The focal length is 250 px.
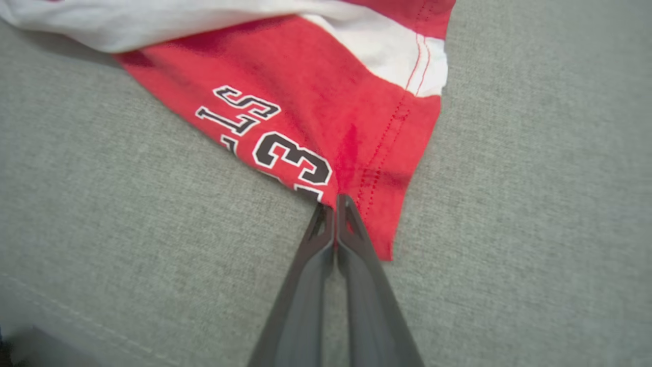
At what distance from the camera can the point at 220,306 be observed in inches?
3.55

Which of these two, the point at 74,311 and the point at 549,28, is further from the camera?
the point at 549,28

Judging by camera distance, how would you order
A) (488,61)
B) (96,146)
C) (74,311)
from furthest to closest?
(488,61) → (96,146) → (74,311)

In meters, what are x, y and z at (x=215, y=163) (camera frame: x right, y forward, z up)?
(-0.047, 0.108, 0.008)

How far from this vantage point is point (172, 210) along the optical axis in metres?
0.102

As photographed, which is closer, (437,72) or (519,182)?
(519,182)

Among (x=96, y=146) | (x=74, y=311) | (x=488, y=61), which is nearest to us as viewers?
(x=74, y=311)

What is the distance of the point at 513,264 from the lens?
96 millimetres

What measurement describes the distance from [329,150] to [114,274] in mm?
98

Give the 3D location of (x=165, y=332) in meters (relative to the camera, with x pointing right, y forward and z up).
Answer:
(-0.057, 0.088, -0.054)

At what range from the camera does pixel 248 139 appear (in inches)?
4.05

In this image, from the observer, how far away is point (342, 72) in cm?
11.7

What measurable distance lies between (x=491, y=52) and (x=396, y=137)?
0.088 m

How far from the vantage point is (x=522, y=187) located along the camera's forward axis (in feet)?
0.350

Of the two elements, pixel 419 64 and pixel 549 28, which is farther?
pixel 549 28

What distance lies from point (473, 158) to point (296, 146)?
7.8 cm

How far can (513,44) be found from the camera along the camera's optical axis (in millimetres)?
145

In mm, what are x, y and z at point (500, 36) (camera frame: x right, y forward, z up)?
(105, 147, 88)

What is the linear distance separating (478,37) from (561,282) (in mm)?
134

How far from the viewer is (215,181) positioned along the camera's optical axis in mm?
105

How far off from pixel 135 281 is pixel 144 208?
0.094 feet

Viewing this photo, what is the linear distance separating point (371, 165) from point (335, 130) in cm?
2.2

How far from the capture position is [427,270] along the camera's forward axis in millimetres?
94
